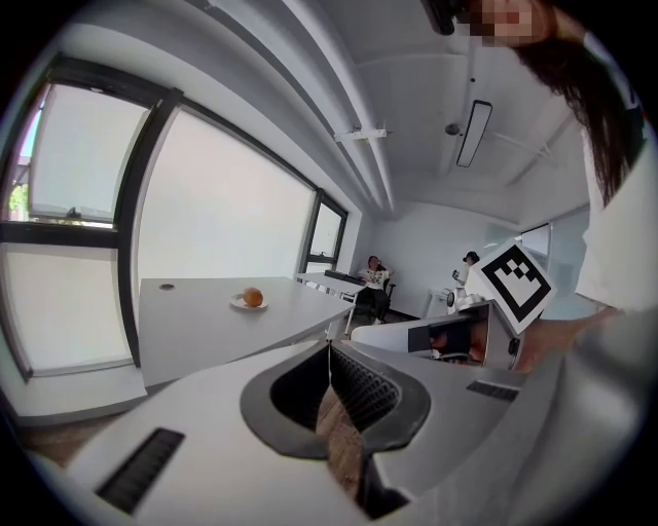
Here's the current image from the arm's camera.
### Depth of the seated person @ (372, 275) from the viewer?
261 cm.

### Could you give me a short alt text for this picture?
A fisheye view of a bright white room with people, a table by covered windows, and a gripper in the foreground.

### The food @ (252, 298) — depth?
Roughly 53 cm.

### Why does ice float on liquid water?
Ice floats because water expands as it freezes, making ice less dense than the liquid.

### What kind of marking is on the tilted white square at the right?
It has a thick black square border with a blocky black-and-white pattern inside, like a printed tracking marker.

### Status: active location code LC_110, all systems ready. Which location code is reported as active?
LC_110

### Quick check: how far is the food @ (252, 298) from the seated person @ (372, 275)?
Roughly 233 cm.

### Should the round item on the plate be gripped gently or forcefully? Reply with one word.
Gently

